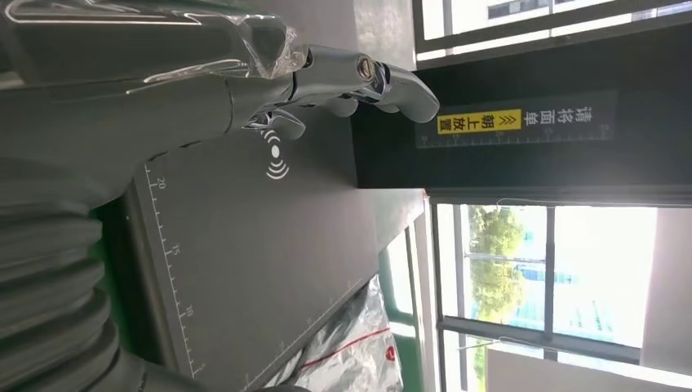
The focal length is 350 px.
Guess how far the surface at column 153, row 316 is from the lens. Tell me briefly. Close to 20.6 cm.
